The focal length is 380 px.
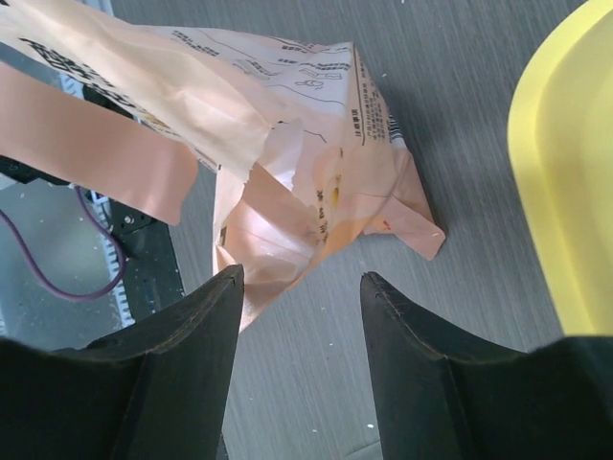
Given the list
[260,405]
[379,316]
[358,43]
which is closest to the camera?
[379,316]

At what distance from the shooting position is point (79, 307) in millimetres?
542

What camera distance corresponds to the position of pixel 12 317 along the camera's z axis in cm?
63.9

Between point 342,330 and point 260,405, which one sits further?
point 260,405

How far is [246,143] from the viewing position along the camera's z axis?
0.13m

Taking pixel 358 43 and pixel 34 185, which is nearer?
pixel 358 43

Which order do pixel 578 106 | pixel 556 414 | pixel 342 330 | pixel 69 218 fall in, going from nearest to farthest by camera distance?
1. pixel 556 414
2. pixel 578 106
3. pixel 342 330
4. pixel 69 218

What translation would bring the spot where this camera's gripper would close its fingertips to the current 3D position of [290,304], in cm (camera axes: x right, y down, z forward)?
(-1.4, 5.5, 21.9)

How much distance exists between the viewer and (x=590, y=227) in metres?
0.14

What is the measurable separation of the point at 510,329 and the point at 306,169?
0.22 metres

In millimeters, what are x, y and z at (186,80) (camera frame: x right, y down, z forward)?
(-36, -44, 111)

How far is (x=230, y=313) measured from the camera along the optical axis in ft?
0.40

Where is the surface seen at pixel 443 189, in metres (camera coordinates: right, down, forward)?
(0.105, -0.031, 0.289)

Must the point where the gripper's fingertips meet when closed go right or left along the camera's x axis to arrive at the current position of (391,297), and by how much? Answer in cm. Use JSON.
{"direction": "right", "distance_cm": 2.7}

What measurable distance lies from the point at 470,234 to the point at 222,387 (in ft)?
0.76

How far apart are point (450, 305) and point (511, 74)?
0.17m

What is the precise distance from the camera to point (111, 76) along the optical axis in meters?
0.11

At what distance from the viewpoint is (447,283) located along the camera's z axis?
11.62 inches

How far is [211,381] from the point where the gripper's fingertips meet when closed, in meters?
0.06

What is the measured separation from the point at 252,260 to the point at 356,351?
0.23 metres

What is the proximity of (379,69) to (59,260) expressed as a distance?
527 millimetres

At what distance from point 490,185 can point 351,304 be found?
0.15 meters

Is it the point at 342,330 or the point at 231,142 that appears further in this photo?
the point at 342,330

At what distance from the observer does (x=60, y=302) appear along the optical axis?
0.56 m

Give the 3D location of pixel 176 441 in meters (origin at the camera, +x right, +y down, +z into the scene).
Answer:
(-0.027, 0.044, 0.077)

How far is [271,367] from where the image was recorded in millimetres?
388

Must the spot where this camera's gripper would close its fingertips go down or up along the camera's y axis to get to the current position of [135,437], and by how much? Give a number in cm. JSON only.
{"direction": "down", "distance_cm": 1.7}
